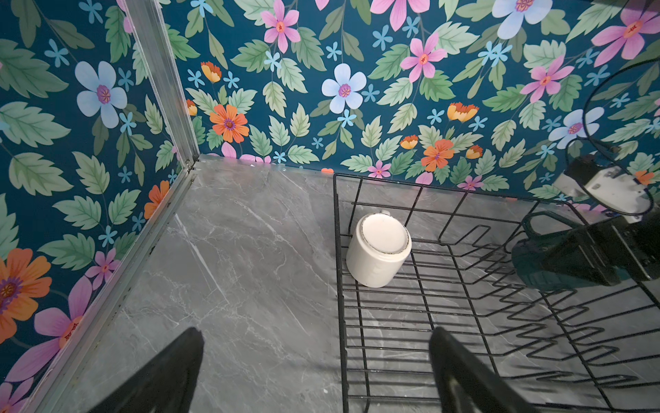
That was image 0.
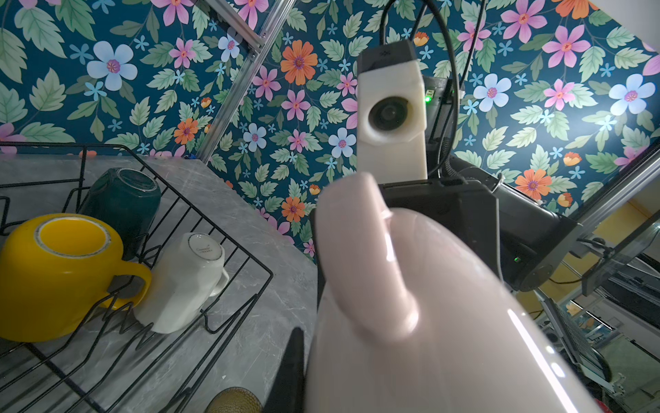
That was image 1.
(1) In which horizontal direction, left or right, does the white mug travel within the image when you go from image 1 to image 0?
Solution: right
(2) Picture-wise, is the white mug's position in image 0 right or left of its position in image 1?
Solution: right
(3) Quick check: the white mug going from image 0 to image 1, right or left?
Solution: left
